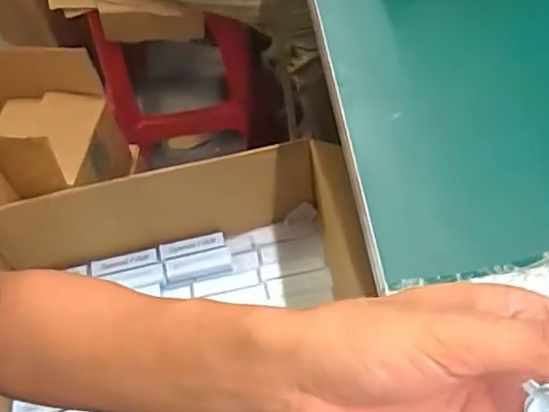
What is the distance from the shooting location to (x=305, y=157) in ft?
2.99

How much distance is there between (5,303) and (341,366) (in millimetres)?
223

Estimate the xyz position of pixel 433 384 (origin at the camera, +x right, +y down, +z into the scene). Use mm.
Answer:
(58, 65, 218)

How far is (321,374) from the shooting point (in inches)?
9.21

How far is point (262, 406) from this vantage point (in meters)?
0.26

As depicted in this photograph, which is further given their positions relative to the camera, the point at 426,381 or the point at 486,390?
the point at 486,390

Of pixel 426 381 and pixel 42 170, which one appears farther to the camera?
pixel 42 170

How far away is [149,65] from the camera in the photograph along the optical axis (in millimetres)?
1662

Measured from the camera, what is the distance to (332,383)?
232 mm

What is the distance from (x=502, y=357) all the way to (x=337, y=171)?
0.72 metres

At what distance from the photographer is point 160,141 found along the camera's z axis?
1.40 meters

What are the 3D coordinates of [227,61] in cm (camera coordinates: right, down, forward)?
(-10.5, -33.2, 144.7)

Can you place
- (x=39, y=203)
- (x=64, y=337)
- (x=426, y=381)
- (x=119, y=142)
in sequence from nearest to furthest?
(x=426, y=381) → (x=64, y=337) → (x=39, y=203) → (x=119, y=142)

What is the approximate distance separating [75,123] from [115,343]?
908 millimetres

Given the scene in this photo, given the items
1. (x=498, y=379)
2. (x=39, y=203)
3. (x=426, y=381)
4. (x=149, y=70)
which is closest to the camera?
(x=426, y=381)

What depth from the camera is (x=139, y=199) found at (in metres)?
0.91

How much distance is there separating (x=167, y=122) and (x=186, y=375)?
1.11 m

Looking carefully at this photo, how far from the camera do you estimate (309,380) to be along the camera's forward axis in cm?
24.0

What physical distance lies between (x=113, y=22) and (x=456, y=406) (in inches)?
40.65

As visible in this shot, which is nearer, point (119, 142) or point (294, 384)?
point (294, 384)

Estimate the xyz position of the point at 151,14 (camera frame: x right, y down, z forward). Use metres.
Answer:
(-0.211, -0.330, 1.095)

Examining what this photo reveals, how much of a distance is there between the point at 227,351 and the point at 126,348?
0.230ft

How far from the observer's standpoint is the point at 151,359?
0.988 ft
